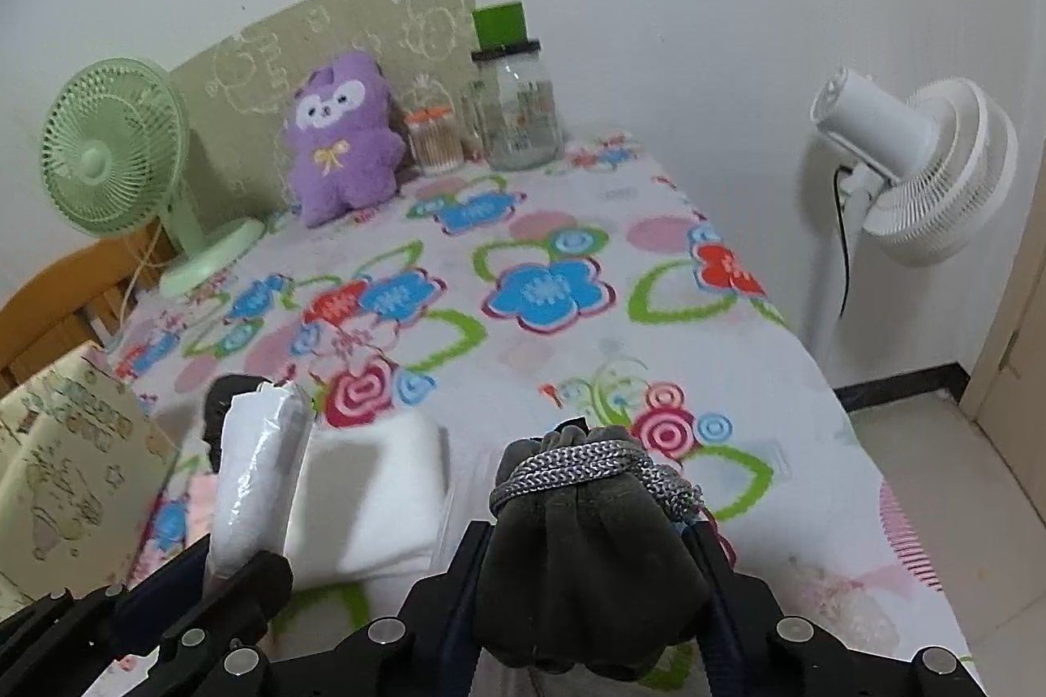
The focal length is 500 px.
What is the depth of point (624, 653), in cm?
8.6
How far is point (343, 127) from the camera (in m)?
0.438
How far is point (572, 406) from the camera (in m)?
0.229
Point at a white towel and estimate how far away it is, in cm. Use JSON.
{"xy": [370, 495], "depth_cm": 18.0}
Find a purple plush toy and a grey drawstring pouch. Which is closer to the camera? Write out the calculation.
Purple plush toy: at (342, 140), depth ≈ 44.0 cm
Grey drawstring pouch: at (590, 579), depth ≈ 9.2 cm
Comparison: 9.2 < 44.0
Answer: grey drawstring pouch
